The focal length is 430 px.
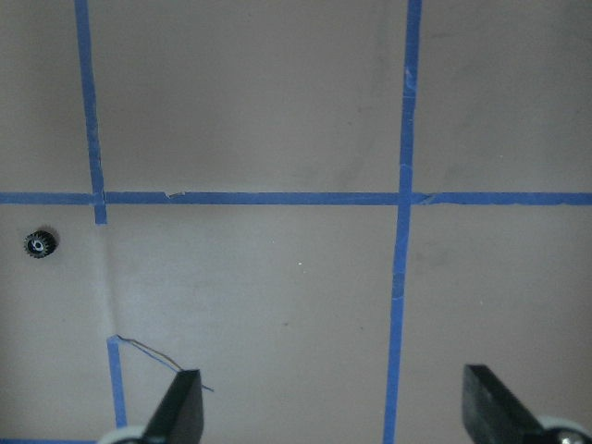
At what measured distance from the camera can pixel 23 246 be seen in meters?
0.359

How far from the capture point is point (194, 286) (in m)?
0.361

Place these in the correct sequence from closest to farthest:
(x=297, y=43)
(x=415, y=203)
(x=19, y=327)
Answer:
(x=297, y=43)
(x=415, y=203)
(x=19, y=327)

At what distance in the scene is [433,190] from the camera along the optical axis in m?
0.335

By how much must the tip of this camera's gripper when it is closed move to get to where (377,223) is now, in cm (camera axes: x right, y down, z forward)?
(5.0, -5.7, 18.3)

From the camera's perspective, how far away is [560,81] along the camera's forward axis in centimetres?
31.3

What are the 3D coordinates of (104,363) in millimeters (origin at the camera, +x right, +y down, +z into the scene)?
(-177, 130, 382)

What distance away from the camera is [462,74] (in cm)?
31.4

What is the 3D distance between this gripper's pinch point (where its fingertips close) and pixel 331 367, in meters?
0.226

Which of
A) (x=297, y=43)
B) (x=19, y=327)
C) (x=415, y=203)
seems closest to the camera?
(x=297, y=43)

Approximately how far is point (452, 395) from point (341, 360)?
4.08 inches

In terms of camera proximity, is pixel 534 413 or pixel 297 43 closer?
pixel 297 43

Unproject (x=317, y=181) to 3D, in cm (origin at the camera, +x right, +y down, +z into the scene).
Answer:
(1.3, -3.0, 33.7)

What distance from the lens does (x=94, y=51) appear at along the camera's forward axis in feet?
1.050

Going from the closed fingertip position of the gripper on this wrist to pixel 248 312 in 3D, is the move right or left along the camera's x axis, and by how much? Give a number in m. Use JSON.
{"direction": "left", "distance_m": 0.056}

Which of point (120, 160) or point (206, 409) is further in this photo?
point (206, 409)

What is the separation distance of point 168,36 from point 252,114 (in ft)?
0.270

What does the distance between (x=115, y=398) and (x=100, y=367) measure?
0.032 metres

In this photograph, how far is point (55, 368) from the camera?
38.5 cm

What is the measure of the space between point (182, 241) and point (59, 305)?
127 mm

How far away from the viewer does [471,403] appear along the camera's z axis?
0.452ft

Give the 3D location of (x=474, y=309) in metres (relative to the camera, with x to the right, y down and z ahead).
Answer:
(0.144, 0.075, 0.357)

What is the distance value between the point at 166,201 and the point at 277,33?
0.511ft

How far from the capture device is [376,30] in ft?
1.015

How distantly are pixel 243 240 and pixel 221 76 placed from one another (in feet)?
0.424

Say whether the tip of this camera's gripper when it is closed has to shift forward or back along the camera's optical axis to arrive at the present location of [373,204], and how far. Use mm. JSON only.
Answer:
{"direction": "forward", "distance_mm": 180}
